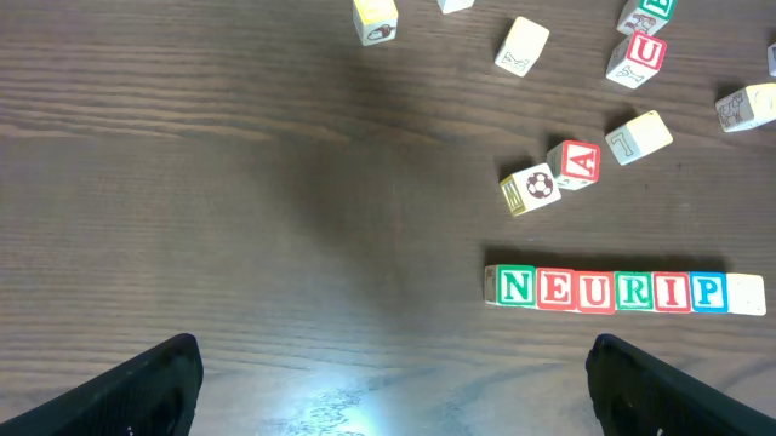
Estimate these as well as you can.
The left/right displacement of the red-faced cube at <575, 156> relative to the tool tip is 143 mm to the right.
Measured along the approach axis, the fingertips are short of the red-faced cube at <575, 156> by 225 mm.
